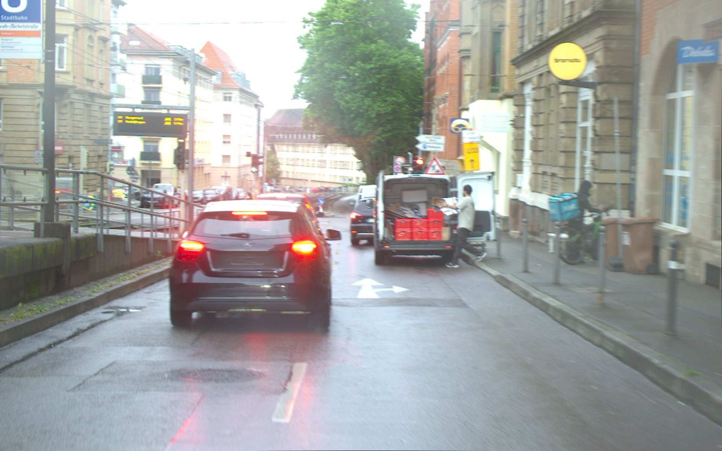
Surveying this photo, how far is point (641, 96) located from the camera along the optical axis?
1019 inches

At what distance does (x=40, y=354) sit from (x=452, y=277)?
12069 millimetres

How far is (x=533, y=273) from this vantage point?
73.4 ft

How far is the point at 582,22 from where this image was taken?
3024 centimetres

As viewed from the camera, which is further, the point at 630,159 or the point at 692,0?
the point at 630,159

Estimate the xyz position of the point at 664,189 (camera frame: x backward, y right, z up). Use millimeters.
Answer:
(-22120, 5254, 538)

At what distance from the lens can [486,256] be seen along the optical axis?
27.4m

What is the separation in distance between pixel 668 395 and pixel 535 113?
3048 cm

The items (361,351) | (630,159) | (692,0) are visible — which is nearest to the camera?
(361,351)

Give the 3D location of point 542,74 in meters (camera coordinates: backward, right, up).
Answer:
(-36.98, 5.28, 4.16)

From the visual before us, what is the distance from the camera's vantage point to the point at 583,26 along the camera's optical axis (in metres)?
29.0

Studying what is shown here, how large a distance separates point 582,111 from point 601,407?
21143 mm

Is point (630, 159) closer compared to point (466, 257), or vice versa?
point (630, 159)

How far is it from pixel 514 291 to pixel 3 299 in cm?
894

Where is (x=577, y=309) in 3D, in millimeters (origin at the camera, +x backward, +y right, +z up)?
(-15404, 2615, -1046)

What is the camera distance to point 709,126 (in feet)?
62.8

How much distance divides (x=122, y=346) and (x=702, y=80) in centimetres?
1217

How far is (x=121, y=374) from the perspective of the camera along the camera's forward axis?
11062mm

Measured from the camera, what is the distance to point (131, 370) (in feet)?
37.1

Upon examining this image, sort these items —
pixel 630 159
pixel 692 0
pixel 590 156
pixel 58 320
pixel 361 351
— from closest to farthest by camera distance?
1. pixel 361 351
2. pixel 58 320
3. pixel 692 0
4. pixel 630 159
5. pixel 590 156

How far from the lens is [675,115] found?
22.0 meters

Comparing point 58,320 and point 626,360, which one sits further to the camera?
point 58,320

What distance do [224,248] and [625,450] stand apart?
20.6 feet
